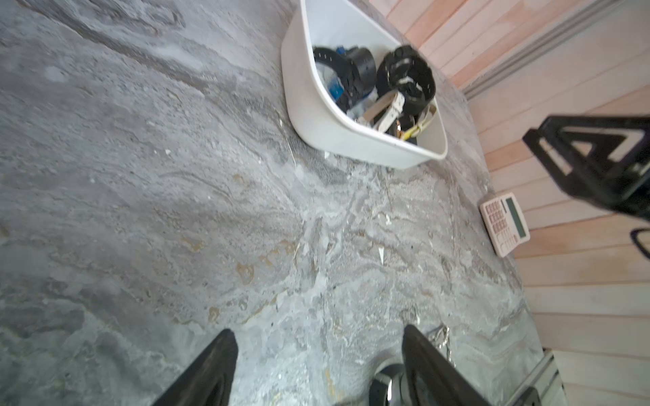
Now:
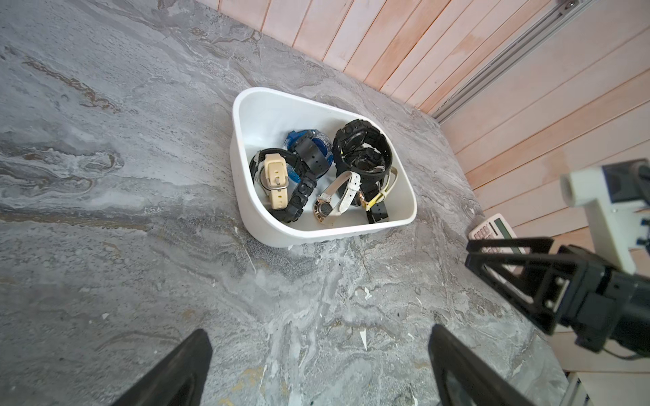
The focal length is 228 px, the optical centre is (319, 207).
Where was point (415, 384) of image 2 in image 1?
[419, 306]
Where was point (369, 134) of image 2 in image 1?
[415, 65]
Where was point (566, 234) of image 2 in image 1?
[572, 224]
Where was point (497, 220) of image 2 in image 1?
[508, 199]
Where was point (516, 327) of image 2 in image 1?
[508, 296]
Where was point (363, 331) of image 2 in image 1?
[381, 248]
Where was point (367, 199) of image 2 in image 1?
[402, 130]
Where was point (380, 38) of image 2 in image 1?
out of view
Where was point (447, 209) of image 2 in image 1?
[464, 177]
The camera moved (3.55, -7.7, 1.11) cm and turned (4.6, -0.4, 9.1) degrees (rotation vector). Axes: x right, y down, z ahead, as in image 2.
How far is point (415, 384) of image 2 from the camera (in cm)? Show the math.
Match in image 1: (419, 306)
Lens distortion: small, but non-square pixels can throw off triangulation
Depth by eye ≈ 27.0 cm
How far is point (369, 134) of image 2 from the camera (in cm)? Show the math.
Match in image 1: (415, 65)
Lens distortion: small, but non-square pixels can throw off triangulation
Depth by eye ≈ 28.9 cm
